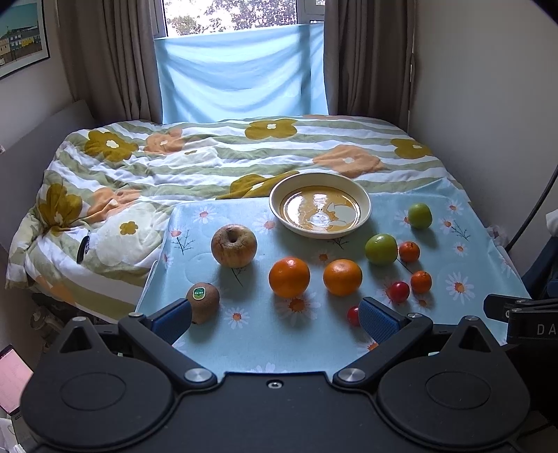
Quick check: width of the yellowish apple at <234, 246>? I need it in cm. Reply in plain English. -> The real width of the yellowish apple at <234, 246> is roughly 7.2cm.
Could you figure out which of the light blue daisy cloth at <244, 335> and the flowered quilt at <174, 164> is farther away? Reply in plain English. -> Measured from the camera, the farther of the light blue daisy cloth at <244, 335> and the flowered quilt at <174, 164> is the flowered quilt.
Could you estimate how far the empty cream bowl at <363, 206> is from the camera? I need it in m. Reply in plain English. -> The empty cream bowl at <363, 206> lies at roughly 0.496m from the camera.
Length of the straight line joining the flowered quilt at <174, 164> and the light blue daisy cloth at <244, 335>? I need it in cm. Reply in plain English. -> The 3D distance between the flowered quilt at <174, 164> and the light blue daisy cloth at <244, 335> comes to 97.1cm.
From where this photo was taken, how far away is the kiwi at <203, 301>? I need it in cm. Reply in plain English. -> The range from the camera to the kiwi at <203, 301> is 34.8cm.
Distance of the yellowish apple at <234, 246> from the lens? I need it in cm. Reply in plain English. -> The distance between the lens and the yellowish apple at <234, 246> is 39.0cm.
